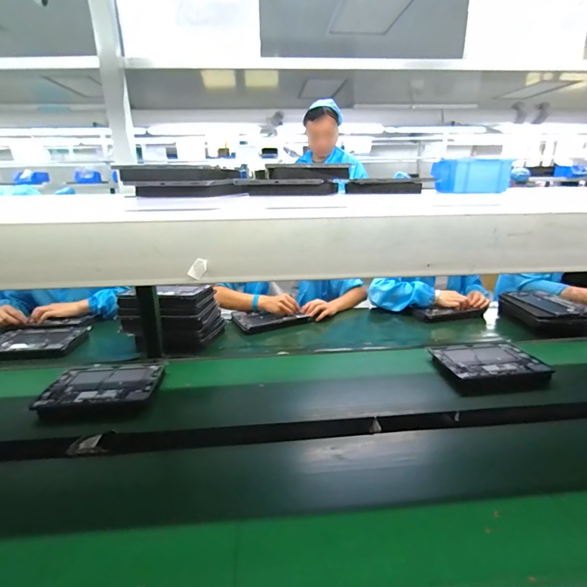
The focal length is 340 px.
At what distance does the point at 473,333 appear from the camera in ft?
4.053

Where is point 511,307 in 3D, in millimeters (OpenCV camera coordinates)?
(750, 50, 1185)

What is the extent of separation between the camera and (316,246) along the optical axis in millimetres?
265

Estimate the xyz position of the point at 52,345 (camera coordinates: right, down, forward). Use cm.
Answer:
(-73.8, 16.0, 105.3)

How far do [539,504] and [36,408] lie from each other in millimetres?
988

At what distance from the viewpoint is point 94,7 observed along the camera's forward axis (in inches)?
29.50

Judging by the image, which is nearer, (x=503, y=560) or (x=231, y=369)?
(x=503, y=560)

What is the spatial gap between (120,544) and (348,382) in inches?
23.14

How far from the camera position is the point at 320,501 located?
612 mm

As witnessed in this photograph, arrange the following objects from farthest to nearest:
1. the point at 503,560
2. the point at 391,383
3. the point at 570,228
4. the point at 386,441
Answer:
the point at 391,383 > the point at 386,441 > the point at 503,560 > the point at 570,228

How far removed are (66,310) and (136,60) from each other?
893 millimetres

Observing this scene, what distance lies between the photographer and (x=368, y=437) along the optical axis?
0.694 m

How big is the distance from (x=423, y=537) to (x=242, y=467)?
34.5 cm

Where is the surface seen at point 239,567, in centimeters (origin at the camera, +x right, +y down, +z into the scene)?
(-7.2, 36.8, 46.3)

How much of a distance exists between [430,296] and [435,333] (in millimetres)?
139

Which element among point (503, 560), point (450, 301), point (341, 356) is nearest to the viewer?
point (503, 560)

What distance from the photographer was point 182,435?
0.721 meters

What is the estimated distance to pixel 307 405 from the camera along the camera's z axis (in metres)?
0.826

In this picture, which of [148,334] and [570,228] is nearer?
[570,228]

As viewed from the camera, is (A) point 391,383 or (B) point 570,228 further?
(A) point 391,383

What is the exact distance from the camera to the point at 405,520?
1.757 feet

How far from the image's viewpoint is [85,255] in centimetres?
25.2

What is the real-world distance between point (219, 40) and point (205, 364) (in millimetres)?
834
